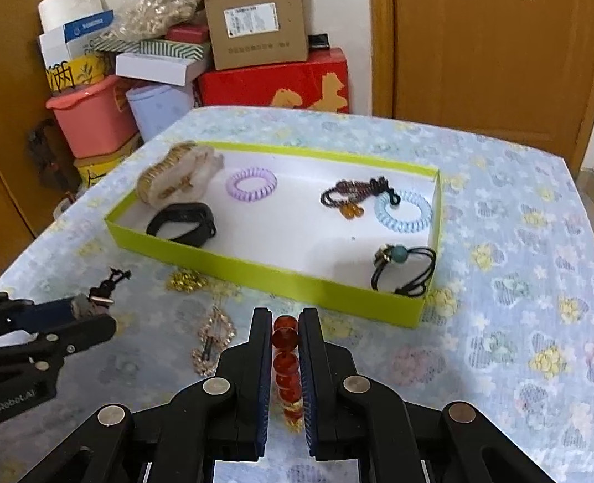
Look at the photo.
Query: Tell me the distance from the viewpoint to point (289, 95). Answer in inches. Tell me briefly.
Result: The camera is separated from point (289, 95) by 33.1 in.
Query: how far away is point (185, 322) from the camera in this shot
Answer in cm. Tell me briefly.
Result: From the viewpoint of this photo, point (185, 322) is 23.3 cm away.
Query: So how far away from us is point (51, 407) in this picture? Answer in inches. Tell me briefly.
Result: The distance from the camera to point (51, 407) is 7.0 in.
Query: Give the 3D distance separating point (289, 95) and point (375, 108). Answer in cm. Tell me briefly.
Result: Straight-line distance, point (289, 95) to point (375, 108): 31.4 cm.
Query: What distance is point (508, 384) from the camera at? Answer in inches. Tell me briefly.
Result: Point (508, 384) appears at a camera distance of 6.8 in.
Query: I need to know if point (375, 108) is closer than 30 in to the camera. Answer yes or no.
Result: no
